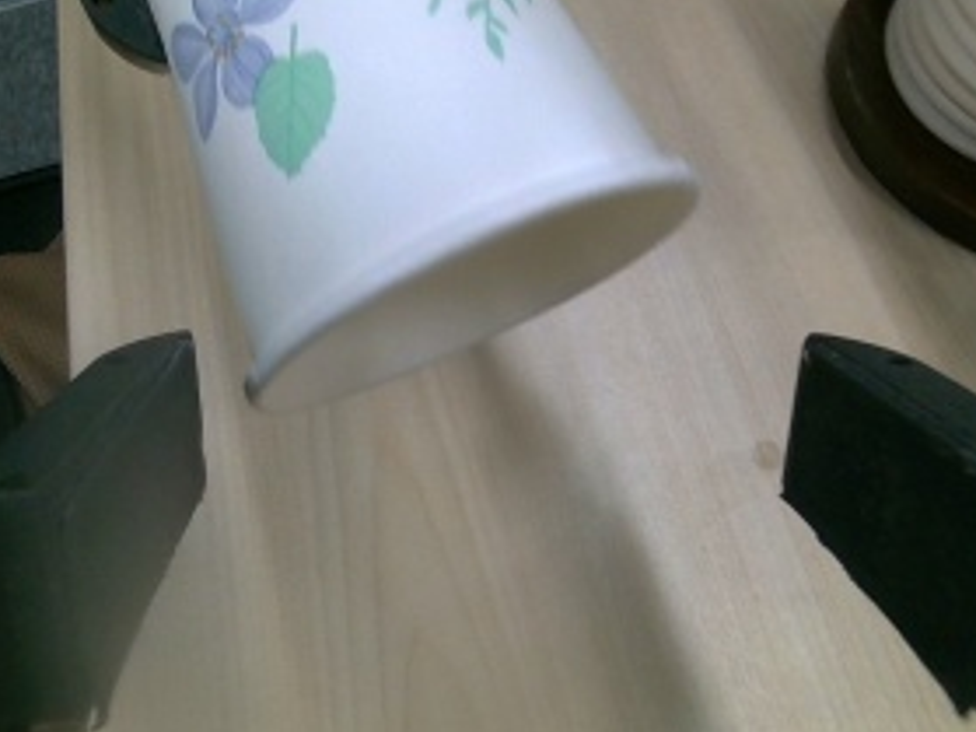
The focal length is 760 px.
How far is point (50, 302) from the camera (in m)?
0.294
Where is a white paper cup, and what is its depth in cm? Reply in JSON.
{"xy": [439, 176], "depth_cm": 7.7}
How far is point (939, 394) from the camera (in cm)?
7.9
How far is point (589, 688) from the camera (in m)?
0.146
